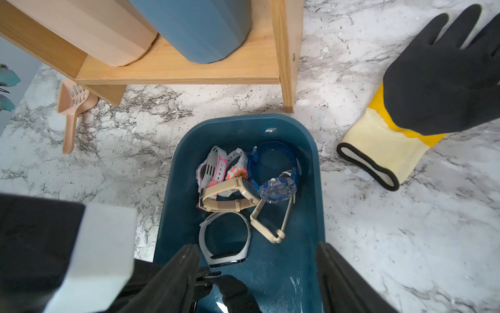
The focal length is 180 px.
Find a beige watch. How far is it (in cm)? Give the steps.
Position in the image: (238, 183)
Edge pixels: (200, 207), (254, 188)
Size in pixels = √((254 − 200)² + (207 − 188)²) = 57 px
Real size ≈ 6.8 cm
Distance = focal length × real size ÷ size in pixels = 180 × 6.8 ÷ 57 = 21.5 cm
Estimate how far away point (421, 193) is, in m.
0.193
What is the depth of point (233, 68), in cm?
21.4
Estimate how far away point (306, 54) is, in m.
0.283
